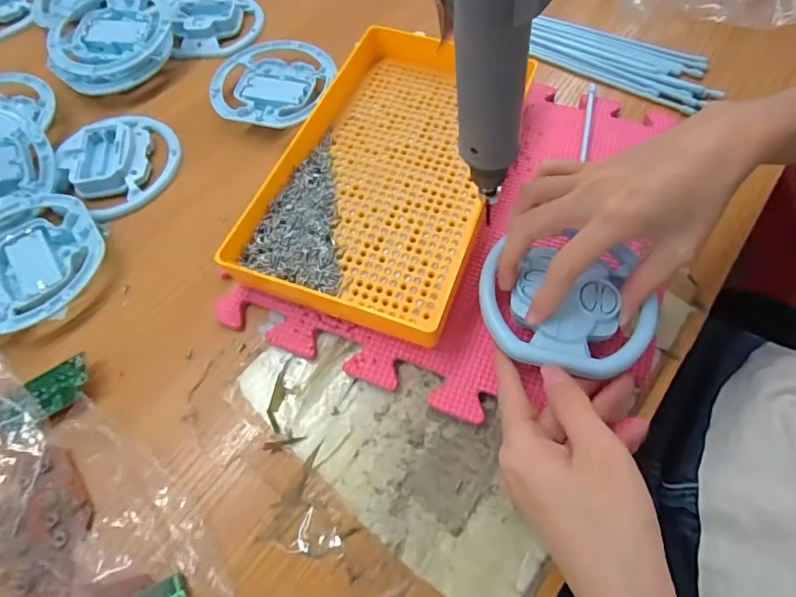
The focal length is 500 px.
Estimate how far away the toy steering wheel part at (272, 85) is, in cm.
44.4
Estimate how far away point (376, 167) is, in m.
0.36
